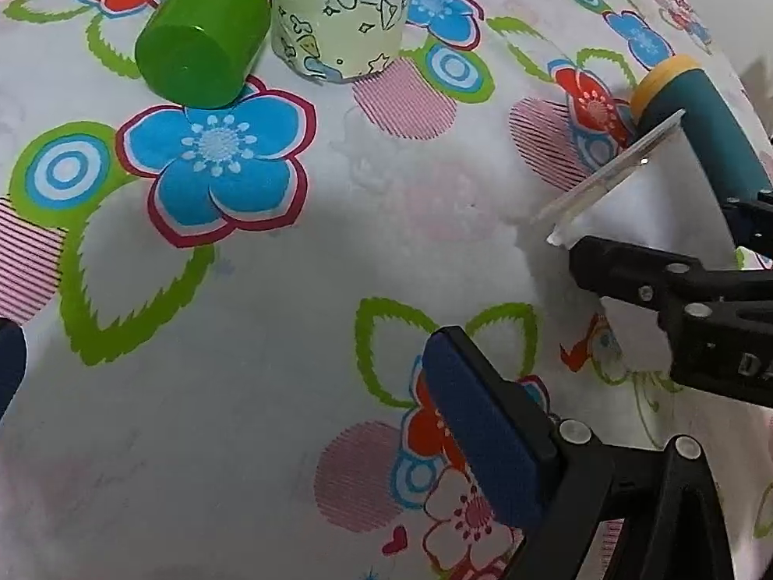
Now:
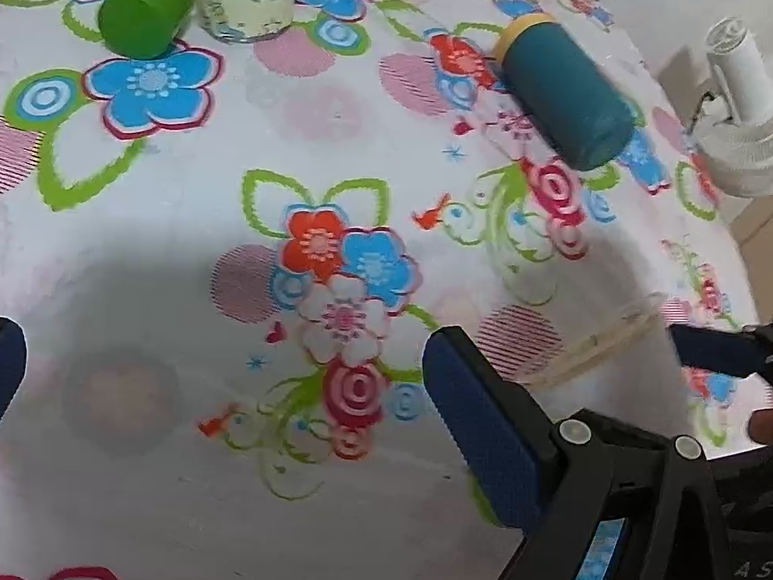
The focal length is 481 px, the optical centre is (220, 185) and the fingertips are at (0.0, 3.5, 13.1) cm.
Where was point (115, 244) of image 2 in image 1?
[176, 425]
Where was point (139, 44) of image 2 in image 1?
[197, 86]
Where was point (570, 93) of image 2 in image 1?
[723, 165]
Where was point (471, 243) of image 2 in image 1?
[618, 382]
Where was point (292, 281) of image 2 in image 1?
[420, 469]
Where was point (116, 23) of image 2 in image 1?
[163, 56]
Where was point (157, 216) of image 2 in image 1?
[233, 380]
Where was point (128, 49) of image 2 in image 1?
[180, 93]
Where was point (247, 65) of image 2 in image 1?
[347, 120]
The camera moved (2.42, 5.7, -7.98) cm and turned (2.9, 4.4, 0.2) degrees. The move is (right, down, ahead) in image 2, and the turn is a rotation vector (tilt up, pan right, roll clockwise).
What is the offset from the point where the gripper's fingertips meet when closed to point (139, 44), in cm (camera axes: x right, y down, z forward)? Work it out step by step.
Same point in image 1: (197, 86)
Lens distortion: too large to triangulate
Depth by eye ≈ 28.7 cm
Right of the camera ≈ -5.1 cm
Down from the camera ≈ -8.8 cm
From the fingertips = (right, down, depth) − fingertips = (-5.1, -8.8, 28.7) − (0.0, 3.5, 13.1) = (-5.1, -12.3, 15.6) cm
Would the fingertips close on that exact spot? no
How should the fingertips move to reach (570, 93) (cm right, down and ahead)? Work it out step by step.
Same point in image 1: (723, 165)
Lens distortion: too large to triangulate
Depth by eye ≈ 23.9 cm
Right of the camera ≈ 22.0 cm
Down from the camera ≈ -5.8 cm
From the fingertips = (right, down, depth) − fingertips = (22.0, -5.8, 23.9) − (0.0, 3.5, 13.1) = (22.0, -9.3, 10.8) cm
Would the fingertips close on that exact spot? no
